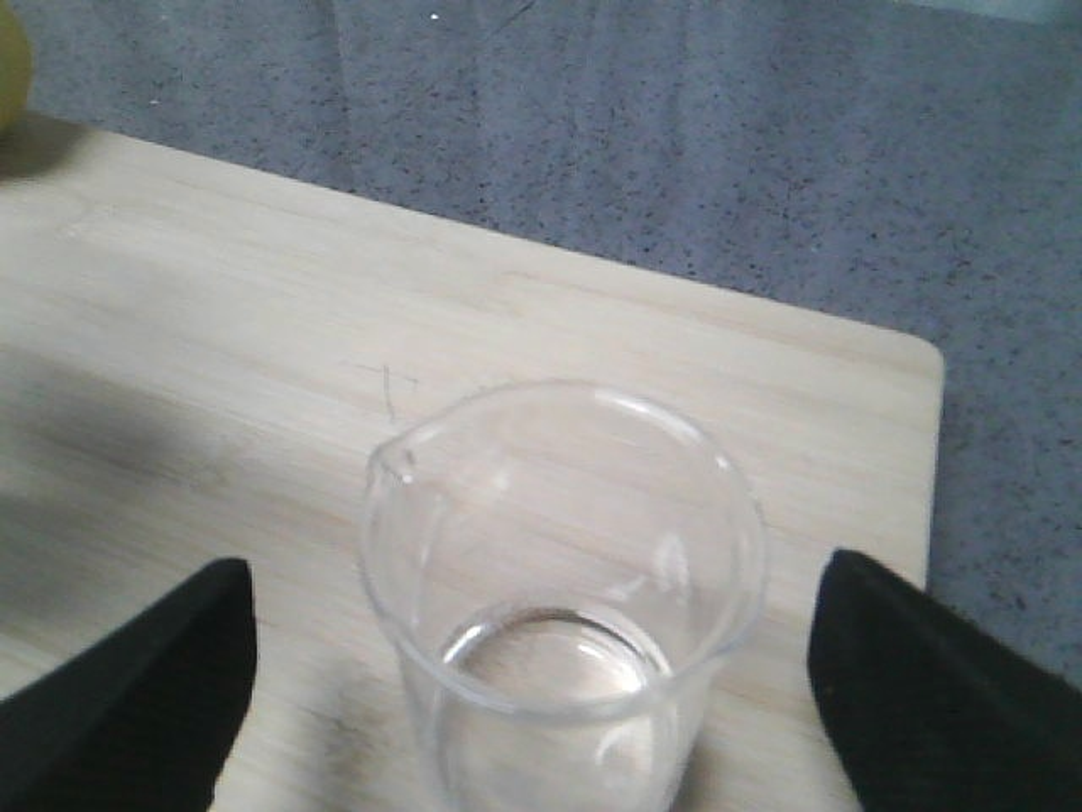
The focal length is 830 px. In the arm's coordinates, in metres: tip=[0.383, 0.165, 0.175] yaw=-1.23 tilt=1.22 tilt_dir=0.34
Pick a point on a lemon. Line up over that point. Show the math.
Lemon: at (12, 38)
Where the gripper would land: (555, 735)
Gap right in the picture ≈ -0.160 m
Gap up in the picture ≈ 0.197 m
Picture right, in the arm's axes = (cos(yaw), sin(yaw)) = (cos(-1.23), sin(-1.23)) = (0.334, -0.942)
Picture up, in the arm's axes = (-sin(yaw), cos(yaw)) = (0.942, 0.334)
Move = gap right × picture right + gap up × picture up = -0.160 × (0.334, -0.942) + 0.197 × (0.942, 0.334) = (0.132, 0.217) m
Goal = tip + move = (0.383, 0.165) + (0.132, 0.217) = (0.515, 0.382) m
Distance to move = √(0.132² + 0.217²) = 0.254 m
Lined up before the move (within 0.02 m)? 0.254 ≥ 0.02, so no
